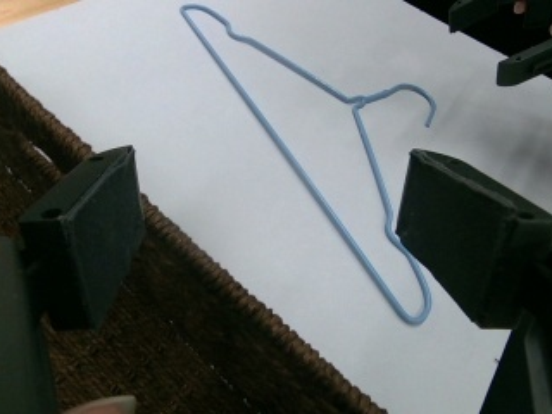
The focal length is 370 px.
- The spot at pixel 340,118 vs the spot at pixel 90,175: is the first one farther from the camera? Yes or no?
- Yes
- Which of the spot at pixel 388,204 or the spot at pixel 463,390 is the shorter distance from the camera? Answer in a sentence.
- Comparing the spot at pixel 388,204 and the spot at pixel 463,390, the smaller distance from the camera belongs to the spot at pixel 463,390.
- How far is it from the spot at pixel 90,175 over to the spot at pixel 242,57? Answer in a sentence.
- Measured in 3D, the distance from the spot at pixel 90,175 to the spot at pixel 242,57 is 33.1 centimeters.
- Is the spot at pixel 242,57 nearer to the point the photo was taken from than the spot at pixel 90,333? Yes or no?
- No
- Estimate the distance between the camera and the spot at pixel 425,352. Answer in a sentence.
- From the viewpoint of this photo, the spot at pixel 425,352 is 25.2 centimeters away.
